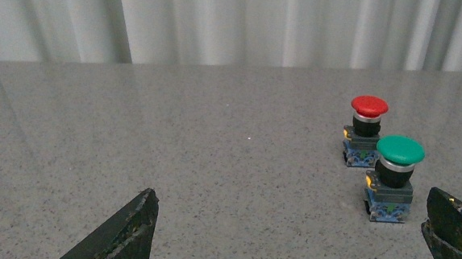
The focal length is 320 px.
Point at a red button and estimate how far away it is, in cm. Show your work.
Location: (372, 107)
Edge pixels: (353, 106), (388, 106)
Size in pixels = 388 - 353 = 35 px
Actual size ≈ 3.5 cm
Depth = focal length · actual size / size in pixels = 320 · 3.5 / 35 = 32.0 cm
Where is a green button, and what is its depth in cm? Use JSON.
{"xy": [401, 150], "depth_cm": 25.6}
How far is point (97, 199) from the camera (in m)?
0.312
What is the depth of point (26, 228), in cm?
27.8
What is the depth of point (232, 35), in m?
0.648
